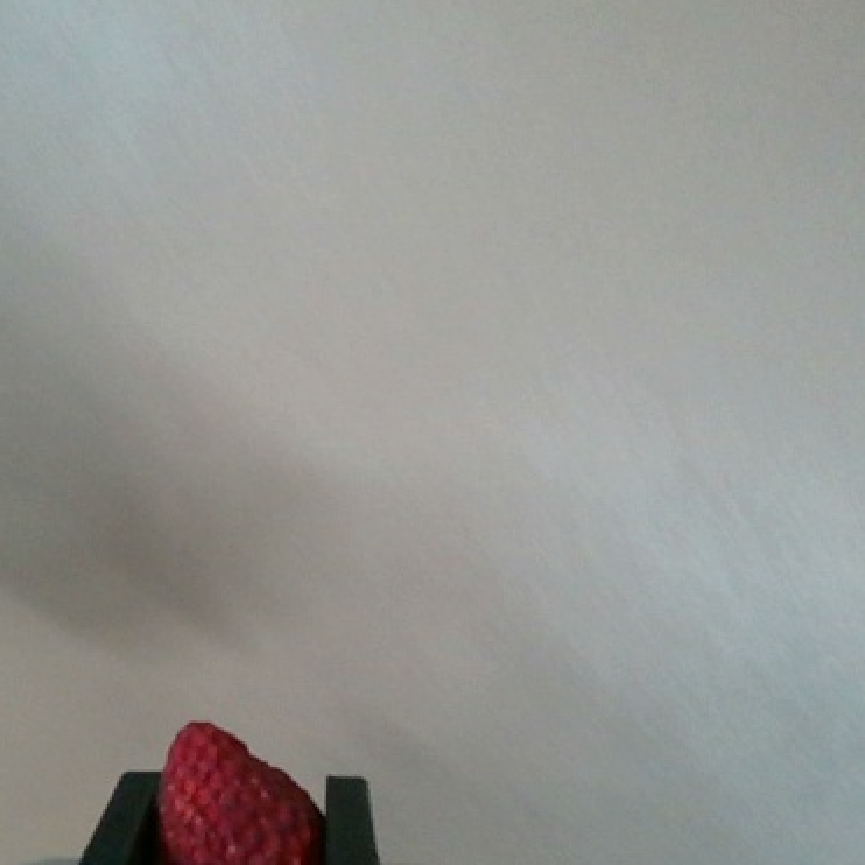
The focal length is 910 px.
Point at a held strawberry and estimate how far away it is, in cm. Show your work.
Position in the image: (238, 831)
Edge pixels: (160, 850), (325, 855)
Apparent size = √((325 − 160)² + (855 − 850)²) = 165 px
Real size ≈ 2.5 cm
Depth = focal length × real size ÷ apparent size = 910 × 2.5 ÷ 165 = 13.8 cm
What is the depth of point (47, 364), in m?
0.210
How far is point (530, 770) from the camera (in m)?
0.224
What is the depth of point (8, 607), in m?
0.222
